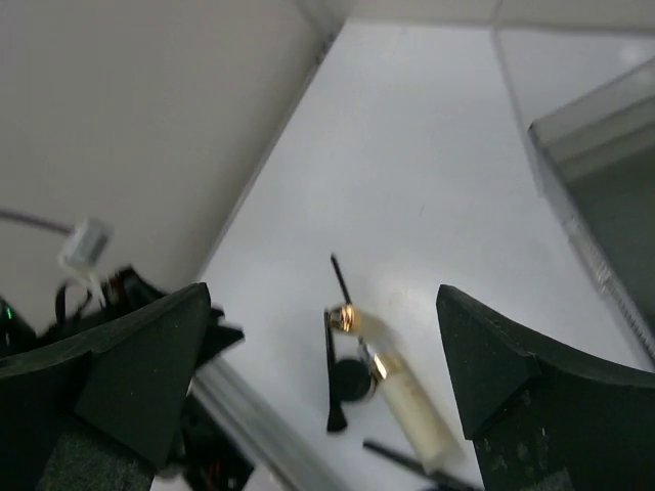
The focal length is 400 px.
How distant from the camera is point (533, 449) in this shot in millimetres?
76

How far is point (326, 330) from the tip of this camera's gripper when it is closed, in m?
0.476

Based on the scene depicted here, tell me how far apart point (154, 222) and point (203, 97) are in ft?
0.833

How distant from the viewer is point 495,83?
59.7 cm

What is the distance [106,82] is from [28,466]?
706 mm

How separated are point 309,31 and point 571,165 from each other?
2.069ft

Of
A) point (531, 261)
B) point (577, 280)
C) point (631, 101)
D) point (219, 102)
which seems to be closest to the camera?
point (631, 101)

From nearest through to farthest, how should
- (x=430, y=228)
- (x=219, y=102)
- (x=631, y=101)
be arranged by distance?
(x=631, y=101) < (x=430, y=228) < (x=219, y=102)

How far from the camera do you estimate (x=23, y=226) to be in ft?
2.020

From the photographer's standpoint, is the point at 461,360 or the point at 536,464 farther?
the point at 461,360

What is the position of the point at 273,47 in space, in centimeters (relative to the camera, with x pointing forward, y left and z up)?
(81.0, 12.8, 39.6)

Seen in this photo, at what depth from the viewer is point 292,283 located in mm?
684

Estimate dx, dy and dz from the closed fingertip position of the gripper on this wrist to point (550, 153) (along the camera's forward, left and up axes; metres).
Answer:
(0.273, -0.232, 0.113)

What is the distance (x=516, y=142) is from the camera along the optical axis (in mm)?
553

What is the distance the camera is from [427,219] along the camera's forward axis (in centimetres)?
58.8

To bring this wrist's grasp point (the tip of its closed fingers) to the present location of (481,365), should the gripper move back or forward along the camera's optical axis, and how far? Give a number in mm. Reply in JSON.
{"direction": "back", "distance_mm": 45}

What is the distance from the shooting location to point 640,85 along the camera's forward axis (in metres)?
0.365

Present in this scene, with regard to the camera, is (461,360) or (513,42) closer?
(461,360)

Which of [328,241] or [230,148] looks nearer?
[328,241]

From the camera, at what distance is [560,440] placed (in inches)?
2.65

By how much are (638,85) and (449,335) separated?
377mm

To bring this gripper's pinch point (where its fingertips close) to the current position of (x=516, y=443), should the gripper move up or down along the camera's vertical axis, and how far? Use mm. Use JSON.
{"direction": "down", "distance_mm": 23}

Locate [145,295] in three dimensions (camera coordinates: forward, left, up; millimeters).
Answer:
(346, 165, -46)

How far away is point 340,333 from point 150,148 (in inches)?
18.41

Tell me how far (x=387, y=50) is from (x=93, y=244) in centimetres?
61.3

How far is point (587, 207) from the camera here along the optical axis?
0.478m

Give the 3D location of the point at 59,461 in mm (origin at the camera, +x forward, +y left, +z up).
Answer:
(72, 50, -40)
